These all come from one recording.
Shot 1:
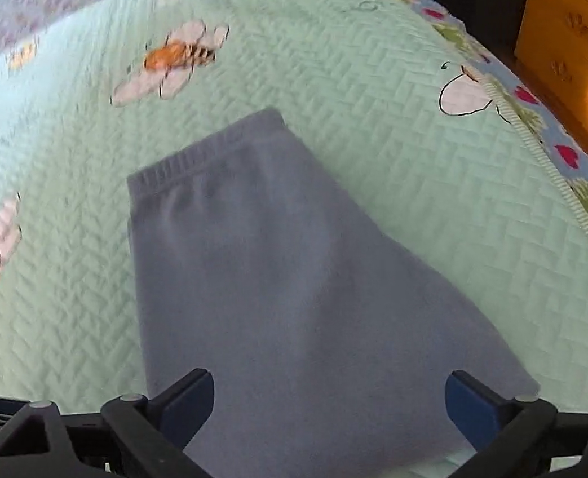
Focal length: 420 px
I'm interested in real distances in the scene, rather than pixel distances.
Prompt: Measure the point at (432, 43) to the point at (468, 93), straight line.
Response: 0.087 meters.

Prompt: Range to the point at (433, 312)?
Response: 0.219 meters.

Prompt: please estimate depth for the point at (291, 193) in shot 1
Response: 0.251 meters.

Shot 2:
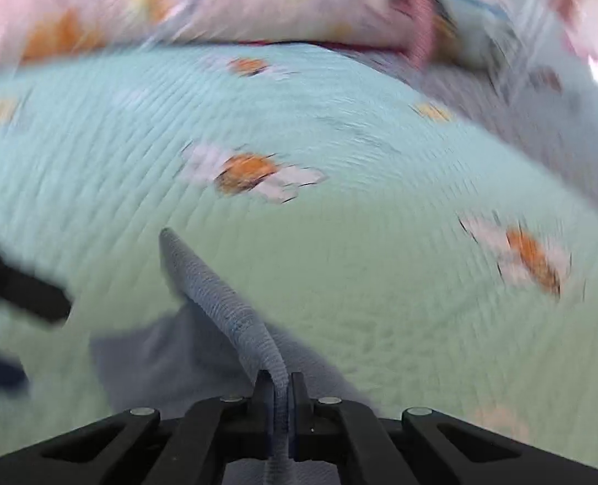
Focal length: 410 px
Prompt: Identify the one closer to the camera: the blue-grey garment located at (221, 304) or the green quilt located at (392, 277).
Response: The blue-grey garment.

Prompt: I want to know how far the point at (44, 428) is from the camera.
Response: 0.166 meters.

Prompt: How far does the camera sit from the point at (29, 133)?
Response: 0.388 meters.

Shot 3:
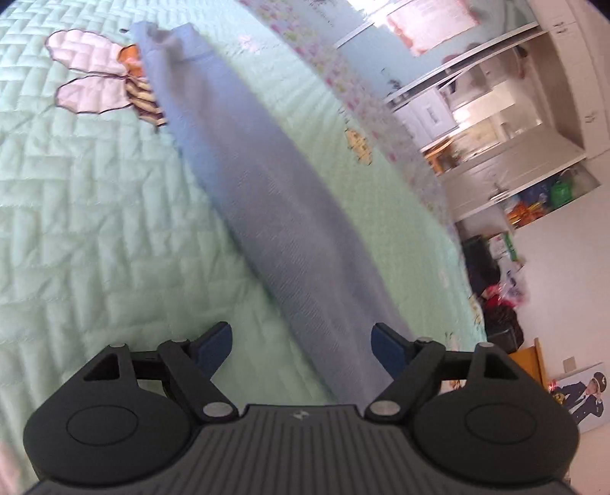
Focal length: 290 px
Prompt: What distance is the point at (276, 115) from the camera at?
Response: 0.292 meters.

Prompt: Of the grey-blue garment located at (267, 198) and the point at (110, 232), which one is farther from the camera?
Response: The grey-blue garment located at (267, 198).

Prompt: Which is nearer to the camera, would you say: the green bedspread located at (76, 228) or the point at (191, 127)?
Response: The green bedspread located at (76, 228).

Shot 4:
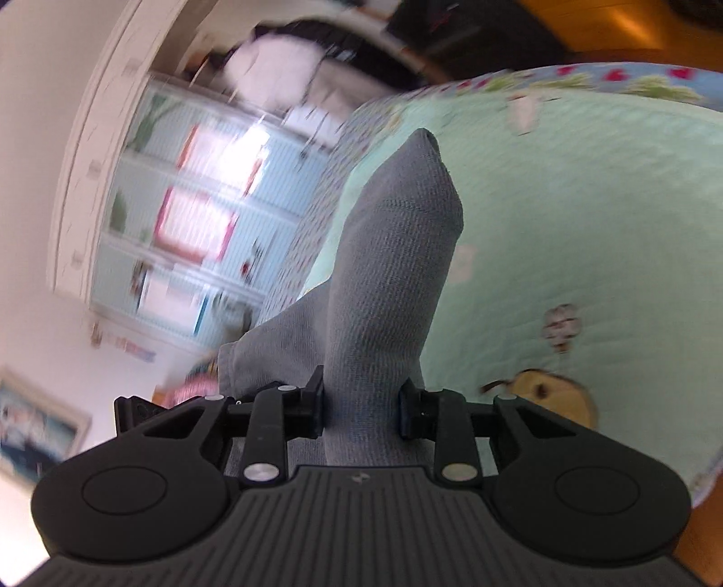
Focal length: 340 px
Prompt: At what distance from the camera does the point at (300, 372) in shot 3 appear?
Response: 0.174 meters.

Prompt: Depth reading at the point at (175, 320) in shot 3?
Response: 0.128 meters.

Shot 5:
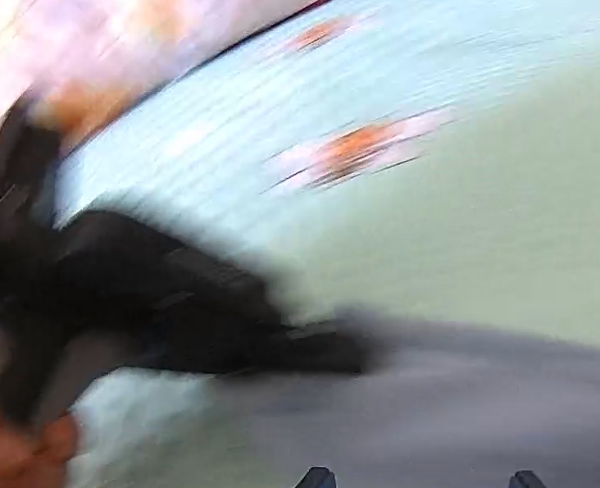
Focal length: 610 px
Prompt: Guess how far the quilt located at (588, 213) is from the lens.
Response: 0.298 meters.

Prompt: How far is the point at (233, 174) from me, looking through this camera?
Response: 0.506 meters.

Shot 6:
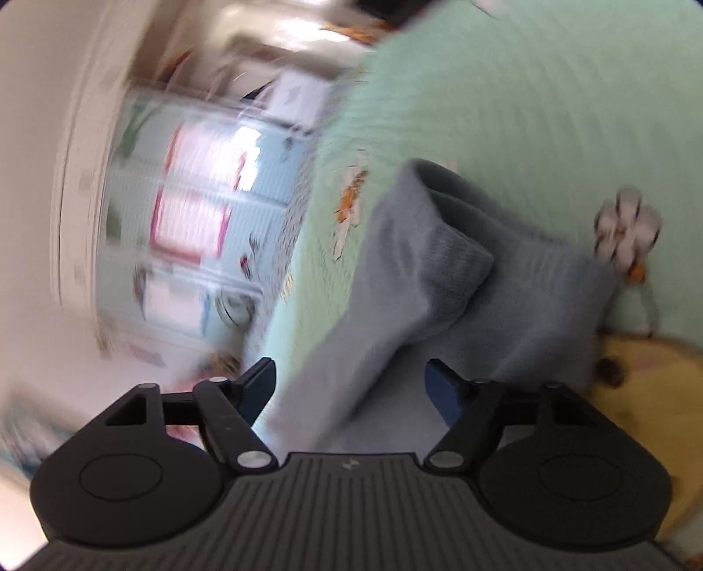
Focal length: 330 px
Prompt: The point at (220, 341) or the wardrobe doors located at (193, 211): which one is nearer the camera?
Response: The wardrobe doors located at (193, 211).

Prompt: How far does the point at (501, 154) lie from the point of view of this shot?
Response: 0.182 meters.

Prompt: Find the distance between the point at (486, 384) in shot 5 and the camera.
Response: 0.222 meters.

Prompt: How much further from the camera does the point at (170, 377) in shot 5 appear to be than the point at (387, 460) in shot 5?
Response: 0.099 meters.

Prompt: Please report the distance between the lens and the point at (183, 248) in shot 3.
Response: 0.147 meters.

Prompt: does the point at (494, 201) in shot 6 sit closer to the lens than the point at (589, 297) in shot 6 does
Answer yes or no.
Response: No.

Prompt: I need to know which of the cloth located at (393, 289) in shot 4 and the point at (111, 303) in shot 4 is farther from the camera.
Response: The point at (111, 303) in shot 4.

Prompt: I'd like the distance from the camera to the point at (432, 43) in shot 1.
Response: 0.376 meters.

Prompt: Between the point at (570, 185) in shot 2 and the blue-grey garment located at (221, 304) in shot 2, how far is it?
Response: 0.859 meters.

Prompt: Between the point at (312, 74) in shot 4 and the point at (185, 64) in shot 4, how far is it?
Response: 1.238 meters.

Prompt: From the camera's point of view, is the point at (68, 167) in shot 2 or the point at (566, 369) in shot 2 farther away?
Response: The point at (68, 167) in shot 2.

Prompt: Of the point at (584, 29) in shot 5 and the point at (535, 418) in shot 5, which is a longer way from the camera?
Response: The point at (584, 29) in shot 5.

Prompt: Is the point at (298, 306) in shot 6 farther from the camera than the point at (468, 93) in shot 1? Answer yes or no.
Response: Yes.

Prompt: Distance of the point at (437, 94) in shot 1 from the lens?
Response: 0.333 meters.

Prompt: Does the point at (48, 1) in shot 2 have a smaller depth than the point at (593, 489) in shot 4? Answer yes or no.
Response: No.

